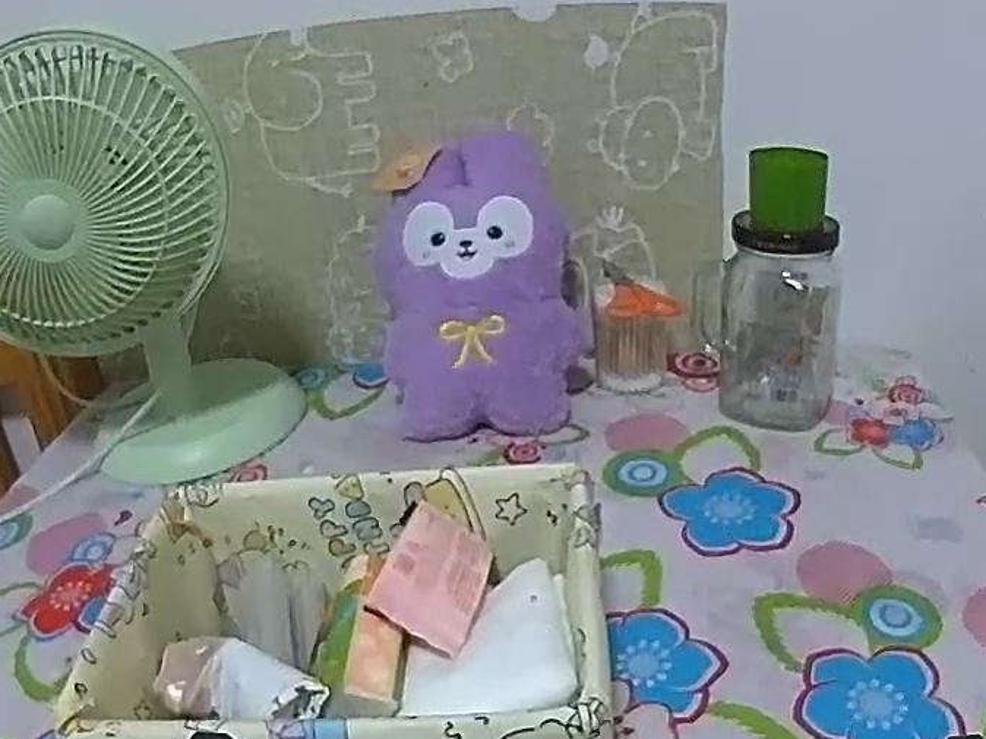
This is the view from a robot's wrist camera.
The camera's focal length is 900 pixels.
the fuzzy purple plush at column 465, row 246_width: 12.4 cm.
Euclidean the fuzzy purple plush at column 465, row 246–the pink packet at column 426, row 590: 33.5 cm.
